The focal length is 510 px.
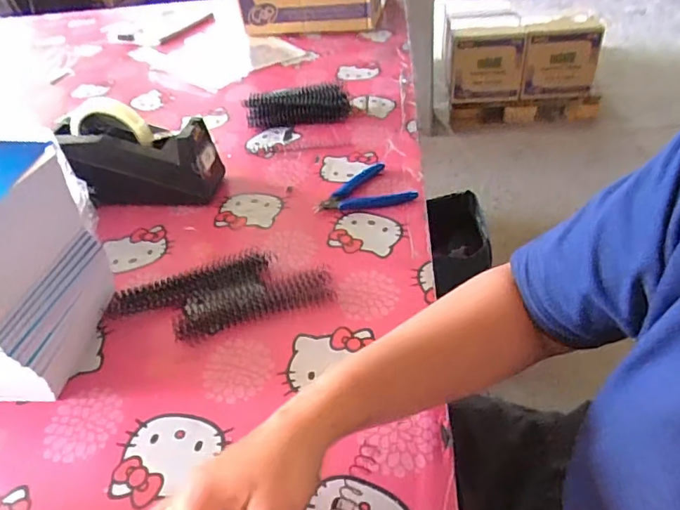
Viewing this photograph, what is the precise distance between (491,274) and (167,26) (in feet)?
3.794

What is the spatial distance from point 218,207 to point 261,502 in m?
0.436

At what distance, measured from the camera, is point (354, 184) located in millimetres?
649

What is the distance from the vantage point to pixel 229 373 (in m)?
0.449

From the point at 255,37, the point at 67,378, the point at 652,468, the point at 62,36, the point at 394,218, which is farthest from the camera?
the point at 62,36

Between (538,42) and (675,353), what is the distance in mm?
2212

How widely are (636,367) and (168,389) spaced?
1.167 ft

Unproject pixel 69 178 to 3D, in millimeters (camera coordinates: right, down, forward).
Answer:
(-312, -88, 588)

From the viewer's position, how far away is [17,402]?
1.461 ft

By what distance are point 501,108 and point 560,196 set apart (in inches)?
19.78

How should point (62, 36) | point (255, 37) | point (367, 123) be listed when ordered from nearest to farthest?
1. point (367, 123)
2. point (255, 37)
3. point (62, 36)

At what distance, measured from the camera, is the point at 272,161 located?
0.714m

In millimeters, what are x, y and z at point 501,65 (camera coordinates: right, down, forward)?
(689, -805, 2163)

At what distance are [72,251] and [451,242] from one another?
1.148m

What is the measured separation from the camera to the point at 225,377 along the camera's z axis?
0.447 metres

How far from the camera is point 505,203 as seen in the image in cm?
203.6

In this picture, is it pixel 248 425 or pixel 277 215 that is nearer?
pixel 248 425

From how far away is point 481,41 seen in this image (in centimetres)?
212.6

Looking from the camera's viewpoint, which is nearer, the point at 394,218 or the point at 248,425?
the point at 248,425

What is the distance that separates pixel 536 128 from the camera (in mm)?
2222

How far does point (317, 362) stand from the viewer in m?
0.452

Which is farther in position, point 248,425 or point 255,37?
point 255,37

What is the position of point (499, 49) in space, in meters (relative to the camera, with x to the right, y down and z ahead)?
(0.677, -0.871, 2.156)
